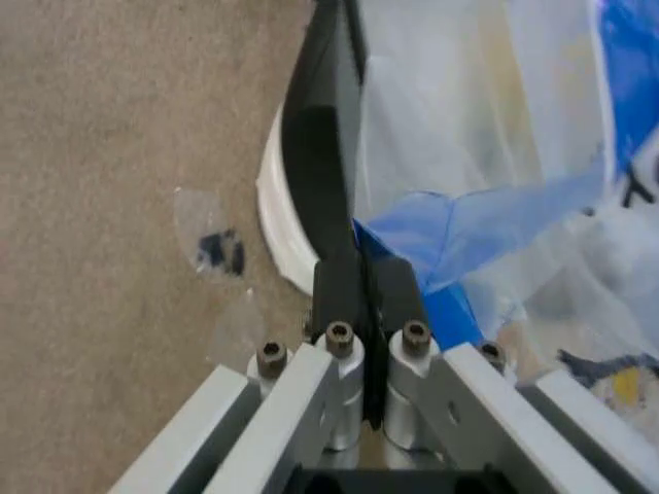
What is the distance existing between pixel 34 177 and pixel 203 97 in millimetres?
218

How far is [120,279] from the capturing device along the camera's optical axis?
41.3 centimetres

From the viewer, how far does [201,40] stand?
501 millimetres

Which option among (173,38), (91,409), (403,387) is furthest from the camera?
(173,38)

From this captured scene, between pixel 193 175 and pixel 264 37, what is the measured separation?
21.8 centimetres

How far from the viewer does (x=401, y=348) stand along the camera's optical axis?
91mm

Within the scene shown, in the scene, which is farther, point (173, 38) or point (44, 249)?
point (173, 38)

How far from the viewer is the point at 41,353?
0.371 metres

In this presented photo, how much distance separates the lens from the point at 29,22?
41.2 cm

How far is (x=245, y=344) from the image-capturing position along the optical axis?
0.462 m

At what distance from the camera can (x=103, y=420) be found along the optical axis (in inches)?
15.24

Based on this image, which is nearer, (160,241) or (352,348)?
(352,348)

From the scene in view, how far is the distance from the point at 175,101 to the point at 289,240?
0.241 metres

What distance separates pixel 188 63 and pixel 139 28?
7.1 centimetres

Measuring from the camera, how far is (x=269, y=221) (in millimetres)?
433

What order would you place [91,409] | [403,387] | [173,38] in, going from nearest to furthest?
1. [403,387]
2. [91,409]
3. [173,38]

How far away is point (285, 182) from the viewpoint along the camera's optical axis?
1.149ft

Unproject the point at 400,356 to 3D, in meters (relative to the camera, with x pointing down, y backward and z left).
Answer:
(0.021, -0.089, -0.019)

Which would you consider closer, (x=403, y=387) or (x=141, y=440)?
(x=403, y=387)

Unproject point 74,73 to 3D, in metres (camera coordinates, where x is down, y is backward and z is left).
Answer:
(-0.171, -0.424, 0.324)

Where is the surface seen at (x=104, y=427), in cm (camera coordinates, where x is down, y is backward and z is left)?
(15.4, -38.7, 26.0)

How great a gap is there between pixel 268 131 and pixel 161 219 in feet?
0.615

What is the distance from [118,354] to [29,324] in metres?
0.093
